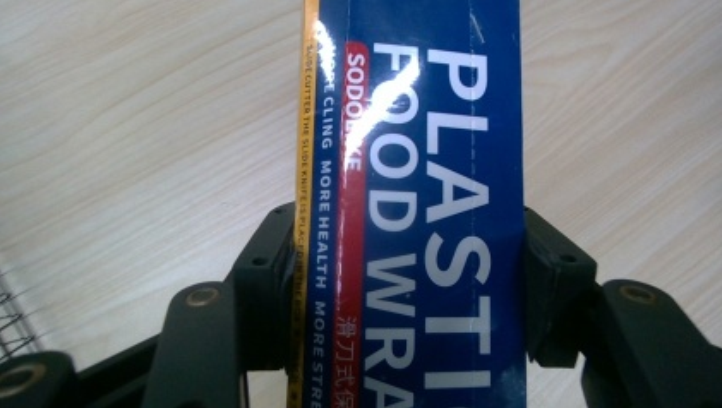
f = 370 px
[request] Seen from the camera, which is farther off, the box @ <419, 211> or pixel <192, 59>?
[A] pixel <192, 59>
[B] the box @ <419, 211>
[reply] A
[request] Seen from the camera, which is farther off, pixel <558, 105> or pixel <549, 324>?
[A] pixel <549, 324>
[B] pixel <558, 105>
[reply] B
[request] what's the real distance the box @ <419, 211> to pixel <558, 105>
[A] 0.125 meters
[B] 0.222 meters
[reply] B
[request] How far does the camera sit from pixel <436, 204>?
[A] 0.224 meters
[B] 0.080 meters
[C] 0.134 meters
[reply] B
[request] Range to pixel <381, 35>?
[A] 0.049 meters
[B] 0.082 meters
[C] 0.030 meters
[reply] B
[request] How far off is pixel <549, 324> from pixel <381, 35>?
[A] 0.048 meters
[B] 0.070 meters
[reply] B
